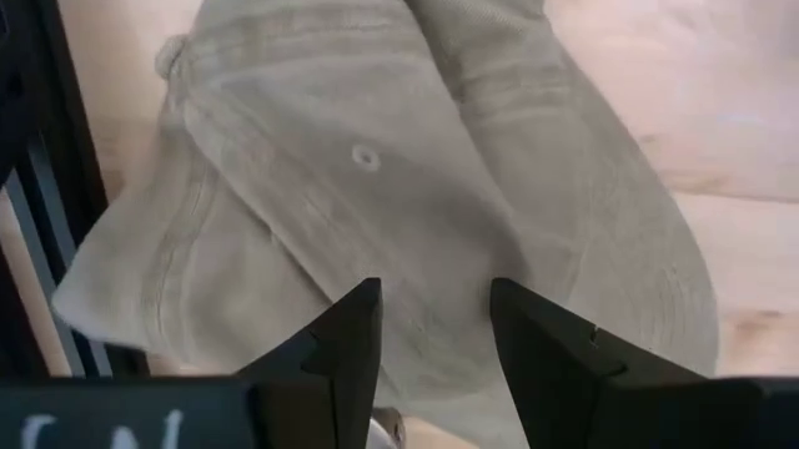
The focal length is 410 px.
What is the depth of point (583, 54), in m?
0.130
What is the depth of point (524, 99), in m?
0.117
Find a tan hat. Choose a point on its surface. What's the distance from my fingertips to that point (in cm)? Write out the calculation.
Where the fingertips would meet: pixel (440, 299), depth ≈ 11.0 cm
Tan hat: pixel (373, 187), depth ≈ 12.1 cm
Ahead = object depth − fingertip depth = 12.1 − 11.0 = 1.1 cm
Right of the fingertips ≈ -1.9 cm
Down from the fingertips ≈ -3.1 cm
Total distance = √(ahead² + right² + down²) = √(1.1² + (-1.9)² + (-3.1)²) = 3.8 cm
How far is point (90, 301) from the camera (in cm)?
13.4
